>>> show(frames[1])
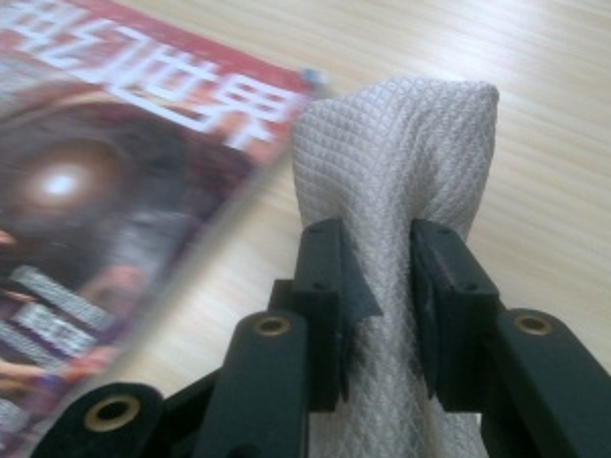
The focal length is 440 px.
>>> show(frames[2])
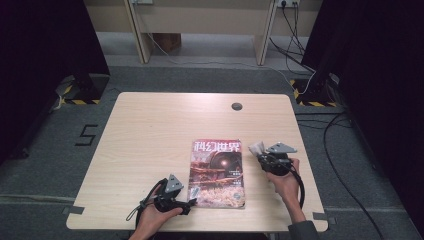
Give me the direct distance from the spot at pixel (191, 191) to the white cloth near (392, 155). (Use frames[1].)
10.7 cm.
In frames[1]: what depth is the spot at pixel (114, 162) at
18.1 cm.
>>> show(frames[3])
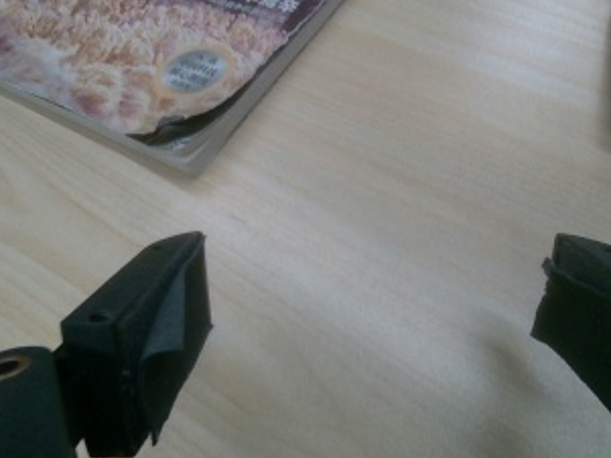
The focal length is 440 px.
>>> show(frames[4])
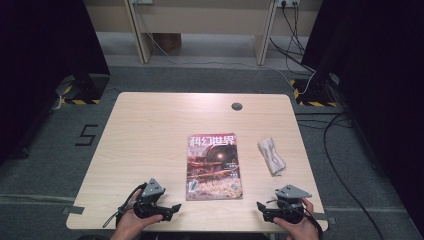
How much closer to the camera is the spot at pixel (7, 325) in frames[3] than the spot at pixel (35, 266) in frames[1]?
2.6 cm.
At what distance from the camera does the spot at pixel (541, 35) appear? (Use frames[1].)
24.5 cm.
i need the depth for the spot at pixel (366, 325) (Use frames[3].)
11.8 cm.
